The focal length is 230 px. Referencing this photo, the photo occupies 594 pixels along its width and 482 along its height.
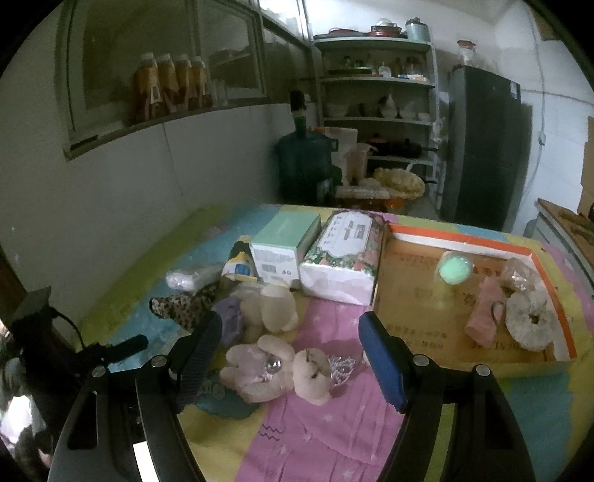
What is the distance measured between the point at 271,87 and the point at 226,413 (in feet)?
4.67

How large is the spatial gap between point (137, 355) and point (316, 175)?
96.0 cm

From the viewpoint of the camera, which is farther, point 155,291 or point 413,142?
point 413,142

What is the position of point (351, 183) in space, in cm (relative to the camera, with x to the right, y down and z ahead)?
(37.4, -44.4, 138.0)

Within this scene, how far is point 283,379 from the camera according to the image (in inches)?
6.88

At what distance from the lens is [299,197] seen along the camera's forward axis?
1.06 metres

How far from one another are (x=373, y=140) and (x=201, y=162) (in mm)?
1661

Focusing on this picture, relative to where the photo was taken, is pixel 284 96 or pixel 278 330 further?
pixel 284 96

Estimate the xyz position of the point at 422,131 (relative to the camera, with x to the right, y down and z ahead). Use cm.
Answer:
(116.4, -109.3, 160.1)

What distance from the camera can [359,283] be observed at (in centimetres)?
23.6

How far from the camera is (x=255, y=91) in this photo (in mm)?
946

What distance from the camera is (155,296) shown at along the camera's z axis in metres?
0.32

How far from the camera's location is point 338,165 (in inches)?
49.90

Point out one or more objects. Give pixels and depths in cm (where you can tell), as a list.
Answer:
- orange-rimmed cardboard tray (463, 243): 29.5 cm
- white scrunchie (532, 323)
- shiny bead (275, 367): 18.4 cm
- mint box (284, 241): 27.1 cm
- floral tissue box (343, 252): 25.2 cm
- green ball (454, 269): 22.7 cm

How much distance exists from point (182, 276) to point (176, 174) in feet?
1.17

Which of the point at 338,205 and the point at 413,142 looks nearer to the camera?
the point at 338,205

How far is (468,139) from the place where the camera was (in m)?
1.18

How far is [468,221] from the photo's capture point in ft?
5.13
